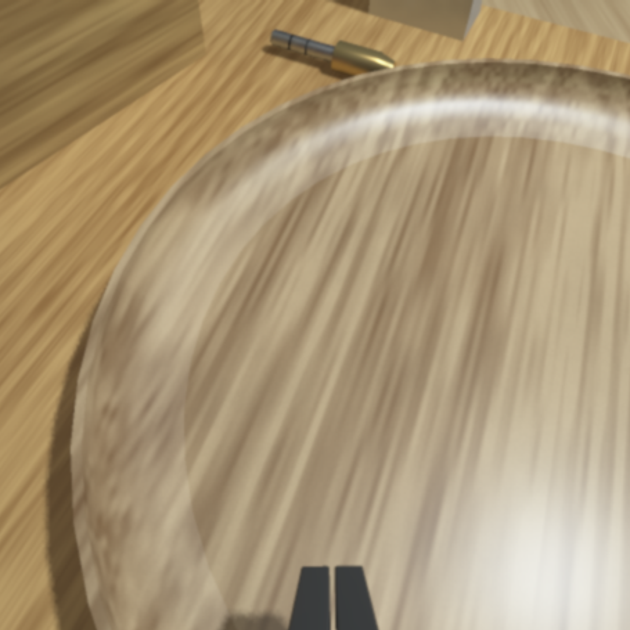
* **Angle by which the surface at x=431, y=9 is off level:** 90 degrees
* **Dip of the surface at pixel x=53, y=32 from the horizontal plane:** 90 degrees
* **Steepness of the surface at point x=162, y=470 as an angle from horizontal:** 21 degrees
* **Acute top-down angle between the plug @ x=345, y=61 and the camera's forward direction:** 68 degrees
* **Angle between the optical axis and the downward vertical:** 34 degrees
